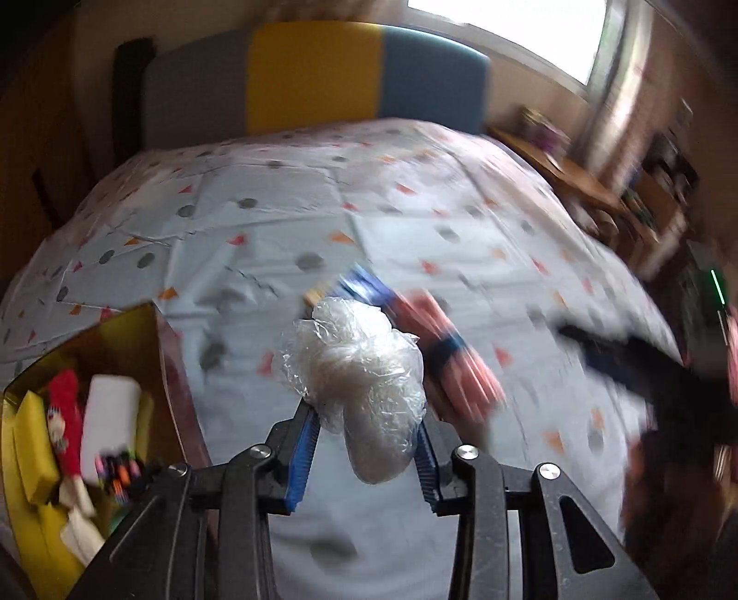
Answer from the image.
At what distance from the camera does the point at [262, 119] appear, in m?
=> 0.628
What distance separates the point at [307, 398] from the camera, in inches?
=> 4.1
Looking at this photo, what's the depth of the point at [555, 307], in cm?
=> 32.4
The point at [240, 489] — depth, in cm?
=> 5.8
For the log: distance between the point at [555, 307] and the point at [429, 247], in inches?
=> 7.7
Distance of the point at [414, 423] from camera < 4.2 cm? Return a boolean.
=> False
